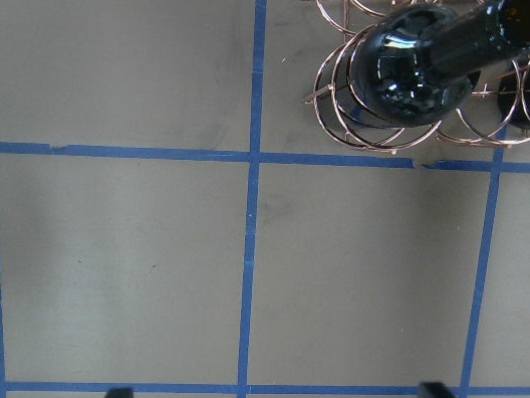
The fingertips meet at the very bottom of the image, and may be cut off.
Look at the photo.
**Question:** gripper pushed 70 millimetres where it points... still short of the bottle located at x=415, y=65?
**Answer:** Yes

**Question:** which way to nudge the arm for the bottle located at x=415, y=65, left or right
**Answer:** right

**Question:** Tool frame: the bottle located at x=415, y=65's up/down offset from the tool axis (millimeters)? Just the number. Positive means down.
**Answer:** -137

